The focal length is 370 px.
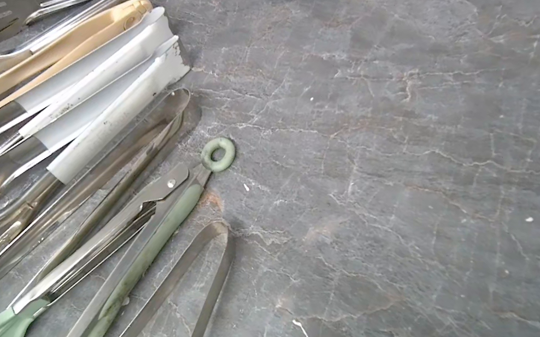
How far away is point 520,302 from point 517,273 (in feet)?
0.044

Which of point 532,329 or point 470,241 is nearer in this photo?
point 532,329

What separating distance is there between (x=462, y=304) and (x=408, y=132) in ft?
0.314

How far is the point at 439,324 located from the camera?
177mm

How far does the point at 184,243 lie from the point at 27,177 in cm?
16.3

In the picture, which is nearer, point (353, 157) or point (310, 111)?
point (353, 157)

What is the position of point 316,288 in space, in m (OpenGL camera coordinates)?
(0.025, -0.062, -0.198)

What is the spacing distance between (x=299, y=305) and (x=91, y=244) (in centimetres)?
13.5

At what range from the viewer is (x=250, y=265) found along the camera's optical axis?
0.212 metres

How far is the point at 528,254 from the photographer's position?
185 millimetres

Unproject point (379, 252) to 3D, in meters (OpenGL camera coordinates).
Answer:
(0.058, -0.044, -0.200)

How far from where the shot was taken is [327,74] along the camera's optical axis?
266 mm

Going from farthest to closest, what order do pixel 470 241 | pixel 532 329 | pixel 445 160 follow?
pixel 445 160 → pixel 470 241 → pixel 532 329

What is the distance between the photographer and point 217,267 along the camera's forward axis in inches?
8.51

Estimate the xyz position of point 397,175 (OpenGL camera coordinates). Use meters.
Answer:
(0.072, -0.005, -0.220)

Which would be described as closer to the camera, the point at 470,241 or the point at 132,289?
the point at 470,241

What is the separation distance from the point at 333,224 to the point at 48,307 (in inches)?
7.71

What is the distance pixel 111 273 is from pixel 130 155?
0.087m

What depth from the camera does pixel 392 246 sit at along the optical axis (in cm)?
20.0

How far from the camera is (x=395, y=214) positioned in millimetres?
208

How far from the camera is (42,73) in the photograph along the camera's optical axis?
31.1 cm

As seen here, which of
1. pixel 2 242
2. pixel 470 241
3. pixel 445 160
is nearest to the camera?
pixel 470 241

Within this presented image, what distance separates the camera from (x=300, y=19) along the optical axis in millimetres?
296
